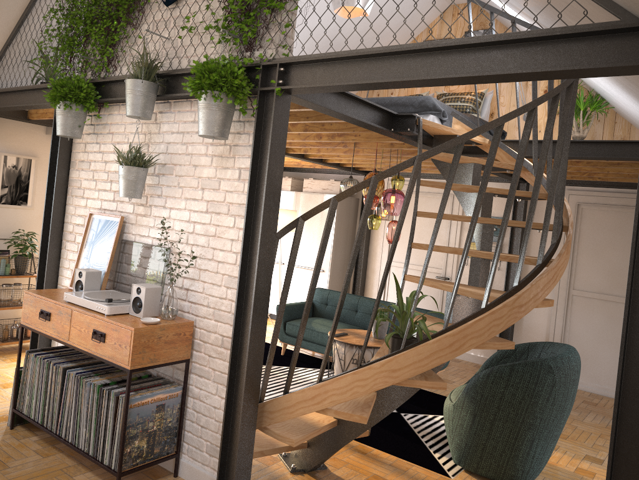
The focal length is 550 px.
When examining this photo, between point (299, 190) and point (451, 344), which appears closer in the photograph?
point (451, 344)

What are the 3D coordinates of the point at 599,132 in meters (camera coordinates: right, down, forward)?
(3.25, -0.98, 6.41)

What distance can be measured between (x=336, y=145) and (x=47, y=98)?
8.64ft

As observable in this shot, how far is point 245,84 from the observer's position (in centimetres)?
314

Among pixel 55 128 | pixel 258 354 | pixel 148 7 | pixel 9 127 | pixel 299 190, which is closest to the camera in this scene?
pixel 258 354

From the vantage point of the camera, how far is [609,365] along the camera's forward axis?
625cm

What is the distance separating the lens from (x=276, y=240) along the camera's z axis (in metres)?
3.37

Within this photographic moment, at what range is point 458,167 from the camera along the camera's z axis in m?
4.34

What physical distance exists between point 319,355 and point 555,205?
3762mm

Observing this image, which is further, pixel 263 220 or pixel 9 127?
pixel 9 127

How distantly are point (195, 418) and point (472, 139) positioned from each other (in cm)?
298

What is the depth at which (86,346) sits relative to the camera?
3312 millimetres

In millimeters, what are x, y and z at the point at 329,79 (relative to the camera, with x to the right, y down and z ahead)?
(50, -711, 2878)

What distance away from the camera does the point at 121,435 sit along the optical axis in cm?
306

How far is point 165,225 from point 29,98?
2177 mm

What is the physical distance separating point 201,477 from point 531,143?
140 inches

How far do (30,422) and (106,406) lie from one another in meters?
1.19

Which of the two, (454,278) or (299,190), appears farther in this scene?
(299,190)

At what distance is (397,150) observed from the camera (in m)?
5.21

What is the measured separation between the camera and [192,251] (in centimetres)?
330

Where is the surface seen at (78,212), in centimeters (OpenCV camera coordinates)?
(-187, -3, 430)

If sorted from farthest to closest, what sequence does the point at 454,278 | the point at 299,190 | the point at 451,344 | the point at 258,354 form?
the point at 299,190, the point at 454,278, the point at 258,354, the point at 451,344

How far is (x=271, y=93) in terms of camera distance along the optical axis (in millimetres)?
3112
